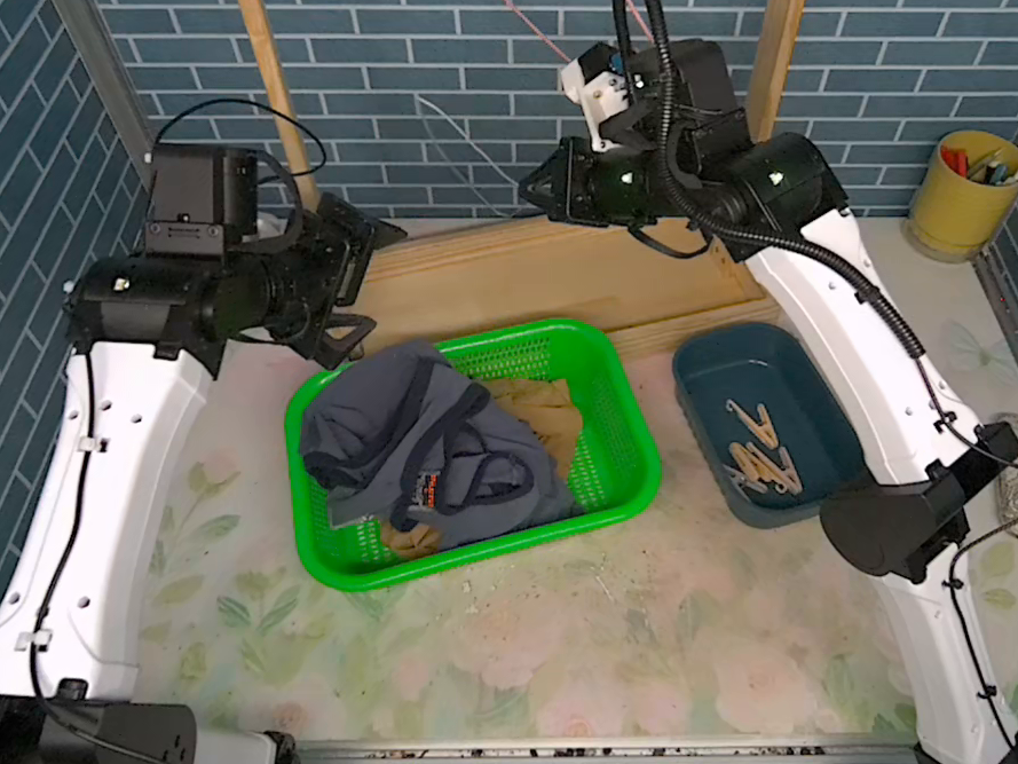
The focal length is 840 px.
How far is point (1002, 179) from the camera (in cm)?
111.8
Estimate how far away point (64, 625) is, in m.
0.402
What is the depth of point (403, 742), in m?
0.811
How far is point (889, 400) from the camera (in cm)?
53.8
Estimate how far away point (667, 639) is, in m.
0.863
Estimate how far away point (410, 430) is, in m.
0.838
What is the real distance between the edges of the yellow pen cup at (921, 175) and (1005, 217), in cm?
13.1
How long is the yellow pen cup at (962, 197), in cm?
18.5
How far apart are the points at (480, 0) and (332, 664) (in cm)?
73.6
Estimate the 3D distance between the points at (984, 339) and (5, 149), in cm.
117.9
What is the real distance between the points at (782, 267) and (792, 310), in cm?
3.6
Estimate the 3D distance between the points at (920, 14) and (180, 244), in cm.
88.0
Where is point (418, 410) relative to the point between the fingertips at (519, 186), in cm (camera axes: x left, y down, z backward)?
10.7, 21.5, -10.7
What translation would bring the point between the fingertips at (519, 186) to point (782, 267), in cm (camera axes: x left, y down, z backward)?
-17.8, 8.1, 21.5
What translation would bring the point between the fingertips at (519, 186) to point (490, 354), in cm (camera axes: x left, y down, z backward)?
4.3, 16.6, -23.6
